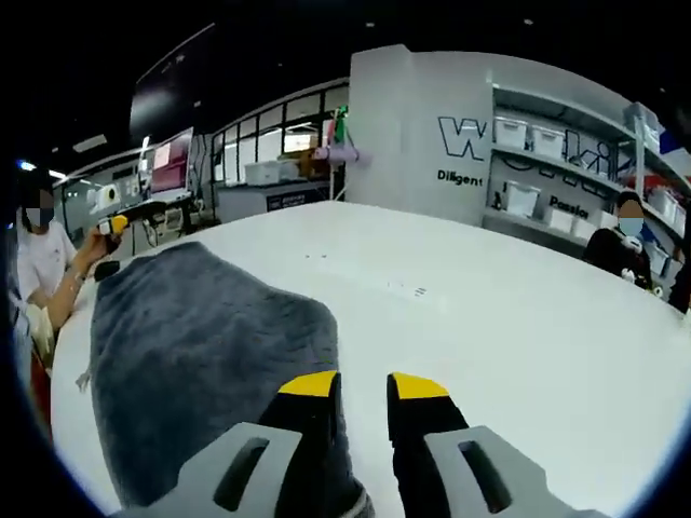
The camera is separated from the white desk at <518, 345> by 22 centimeters.
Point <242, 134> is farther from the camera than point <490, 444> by 464 centimeters.
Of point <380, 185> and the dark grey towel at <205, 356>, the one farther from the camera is point <380, 185>.
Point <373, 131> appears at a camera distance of 237 centimeters.
